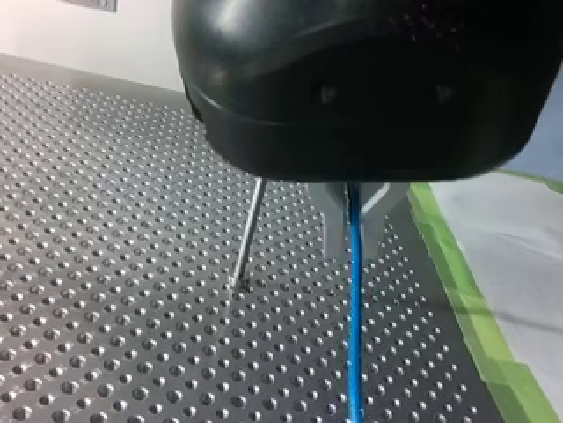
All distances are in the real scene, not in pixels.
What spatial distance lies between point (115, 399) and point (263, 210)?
264 millimetres

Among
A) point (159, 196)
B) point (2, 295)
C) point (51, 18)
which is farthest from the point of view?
point (51, 18)

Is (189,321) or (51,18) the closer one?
(189,321)

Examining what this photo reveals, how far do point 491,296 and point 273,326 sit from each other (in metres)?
0.242

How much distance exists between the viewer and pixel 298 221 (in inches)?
21.39

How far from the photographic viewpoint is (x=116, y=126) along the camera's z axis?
0.624 m

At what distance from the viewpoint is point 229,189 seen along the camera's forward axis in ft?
1.849

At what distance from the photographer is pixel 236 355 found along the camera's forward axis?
1.230ft

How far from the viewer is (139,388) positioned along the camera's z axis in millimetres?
330

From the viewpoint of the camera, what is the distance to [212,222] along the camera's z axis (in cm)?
50.5

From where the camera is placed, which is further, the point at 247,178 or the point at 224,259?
the point at 247,178

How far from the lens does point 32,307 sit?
366mm

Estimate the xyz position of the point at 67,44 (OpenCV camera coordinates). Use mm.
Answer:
(-379, -295, 985)

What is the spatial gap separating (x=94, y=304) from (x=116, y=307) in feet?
0.051

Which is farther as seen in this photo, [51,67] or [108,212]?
[51,67]

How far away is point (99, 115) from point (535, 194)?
2.051ft

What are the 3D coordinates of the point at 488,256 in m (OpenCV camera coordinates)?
(0.232, 0.050, 0.589)

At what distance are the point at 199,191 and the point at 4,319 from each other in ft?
0.763

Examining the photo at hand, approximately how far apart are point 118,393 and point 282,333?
12.4 centimetres

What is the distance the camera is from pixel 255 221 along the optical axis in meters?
0.407

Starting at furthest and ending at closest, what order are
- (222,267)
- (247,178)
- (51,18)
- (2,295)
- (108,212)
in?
(51,18)
(247,178)
(108,212)
(222,267)
(2,295)

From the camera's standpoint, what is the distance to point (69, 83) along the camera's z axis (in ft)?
2.265

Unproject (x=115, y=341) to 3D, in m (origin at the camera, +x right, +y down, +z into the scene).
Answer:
(-0.110, 0.086, 0.360)
